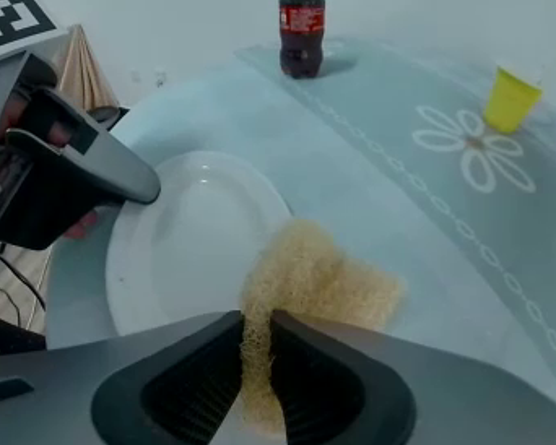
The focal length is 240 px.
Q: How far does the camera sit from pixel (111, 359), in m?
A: 0.062
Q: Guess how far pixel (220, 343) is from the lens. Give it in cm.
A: 8.8
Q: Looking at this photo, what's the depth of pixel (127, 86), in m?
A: 1.335
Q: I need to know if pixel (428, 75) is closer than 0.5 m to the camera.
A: Yep.
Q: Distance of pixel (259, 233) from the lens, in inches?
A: 6.5
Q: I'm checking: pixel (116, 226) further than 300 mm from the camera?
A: Nope.
